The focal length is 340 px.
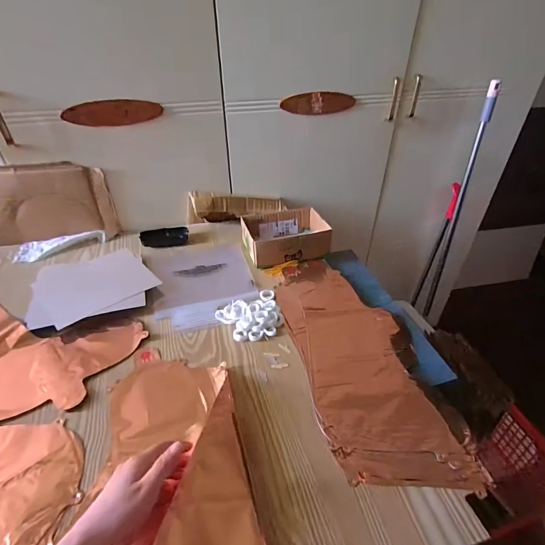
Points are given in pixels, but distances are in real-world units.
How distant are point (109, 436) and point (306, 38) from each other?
0.858 metres

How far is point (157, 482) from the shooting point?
0.337 metres

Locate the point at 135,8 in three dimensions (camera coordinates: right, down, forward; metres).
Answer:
(-0.265, -0.514, 0.686)

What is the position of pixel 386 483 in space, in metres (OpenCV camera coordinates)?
(0.142, 0.262, 0.406)

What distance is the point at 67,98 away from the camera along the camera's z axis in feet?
2.375

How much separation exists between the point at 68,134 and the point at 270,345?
62.2 centimetres

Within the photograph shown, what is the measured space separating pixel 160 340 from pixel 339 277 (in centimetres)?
38.5

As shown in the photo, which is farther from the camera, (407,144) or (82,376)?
(407,144)

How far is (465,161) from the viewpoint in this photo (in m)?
1.014

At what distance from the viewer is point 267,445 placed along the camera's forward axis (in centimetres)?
44.4

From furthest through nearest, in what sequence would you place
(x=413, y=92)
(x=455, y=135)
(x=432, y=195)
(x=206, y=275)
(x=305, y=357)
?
(x=432, y=195)
(x=455, y=135)
(x=413, y=92)
(x=206, y=275)
(x=305, y=357)

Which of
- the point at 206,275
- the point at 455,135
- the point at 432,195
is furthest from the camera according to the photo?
the point at 432,195

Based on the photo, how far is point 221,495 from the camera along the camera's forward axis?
0.372m

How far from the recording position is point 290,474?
417 millimetres

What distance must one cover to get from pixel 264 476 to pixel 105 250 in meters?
0.653

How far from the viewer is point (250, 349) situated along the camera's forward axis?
22.72 inches

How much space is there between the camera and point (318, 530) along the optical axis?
37.1 centimetres

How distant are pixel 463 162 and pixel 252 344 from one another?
0.882 m

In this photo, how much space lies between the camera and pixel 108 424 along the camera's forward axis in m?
0.471

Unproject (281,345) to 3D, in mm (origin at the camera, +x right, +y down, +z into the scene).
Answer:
(16, 127, 581)

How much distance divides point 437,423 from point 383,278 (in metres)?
0.823

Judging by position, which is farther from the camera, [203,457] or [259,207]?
[259,207]

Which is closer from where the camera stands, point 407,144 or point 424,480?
point 424,480
